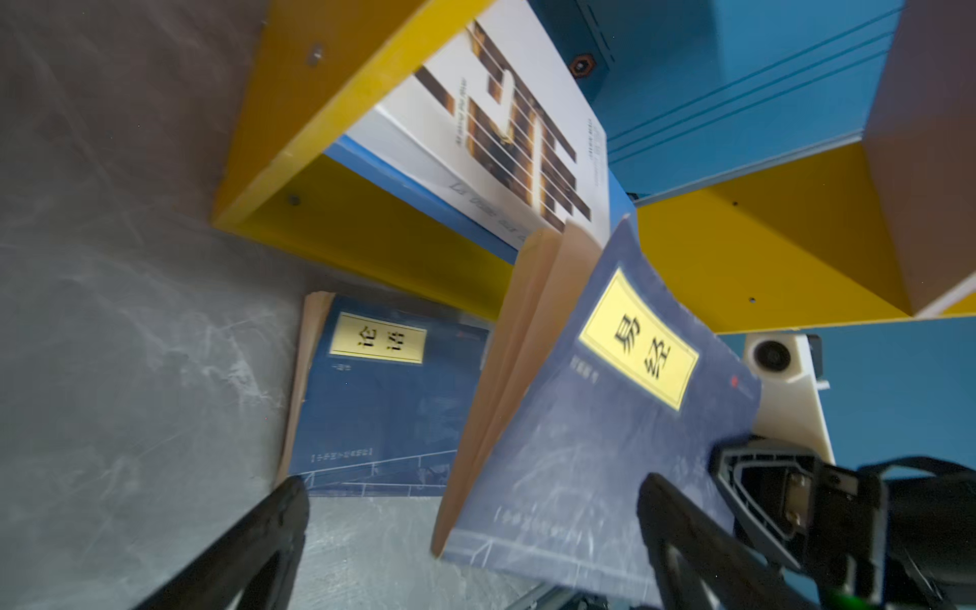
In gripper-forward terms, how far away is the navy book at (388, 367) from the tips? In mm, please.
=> 179 millimetres
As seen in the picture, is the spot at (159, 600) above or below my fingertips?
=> Below
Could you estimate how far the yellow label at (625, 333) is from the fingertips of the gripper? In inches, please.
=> 3.6 inches
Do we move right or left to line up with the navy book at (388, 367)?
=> Left
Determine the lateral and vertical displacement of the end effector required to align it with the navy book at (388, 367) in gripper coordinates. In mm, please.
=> Left 73 millimetres, down 93 millimetres
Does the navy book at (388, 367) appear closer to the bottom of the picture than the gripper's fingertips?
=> No
